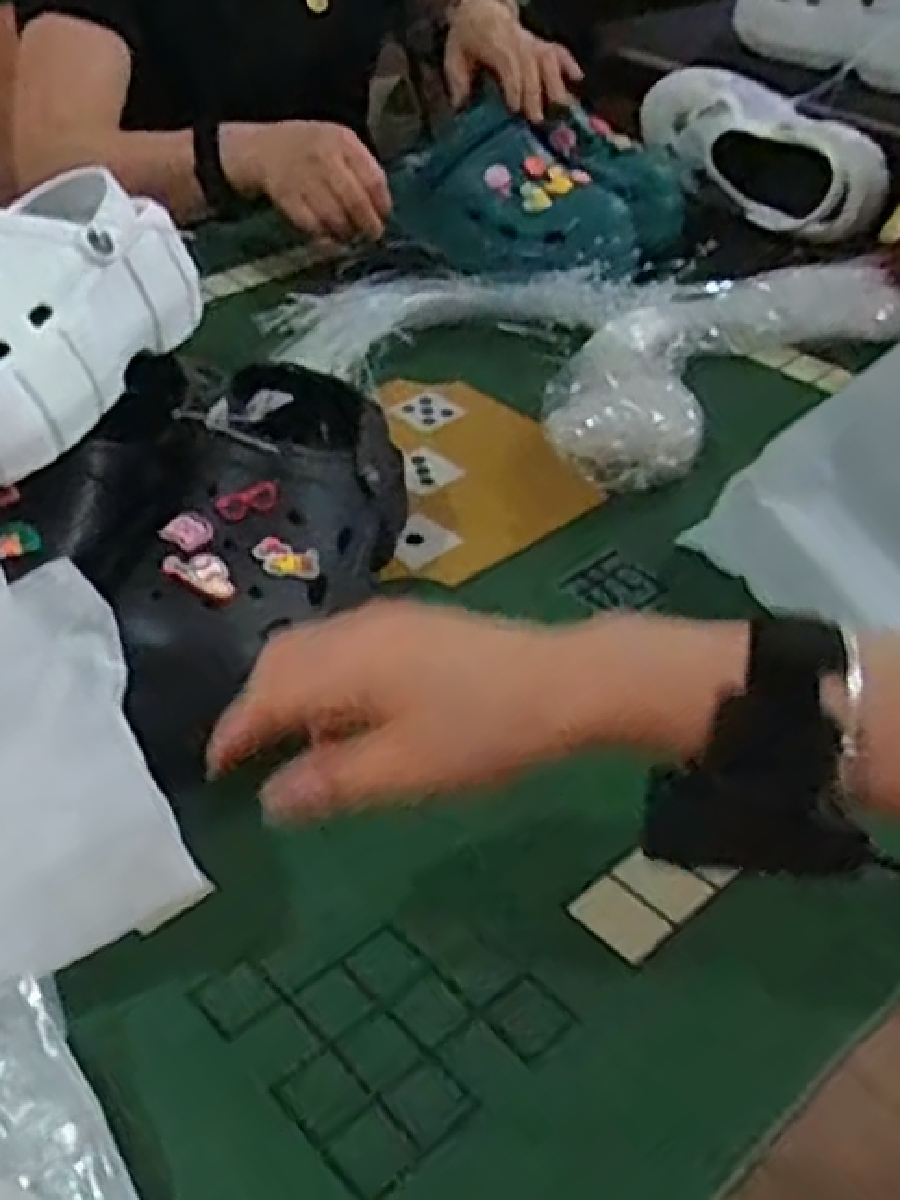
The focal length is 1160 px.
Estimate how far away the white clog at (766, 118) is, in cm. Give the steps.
Edge pixels: (642, 99), (883, 211)
True span ≈ 29.0 cm
Span in the image = √((883 - 642)² + (211 - 99)²) = 266 px
Depth = focal length · true span / span in the image = 1160 · 29.0 / 266 = 126.5 cm
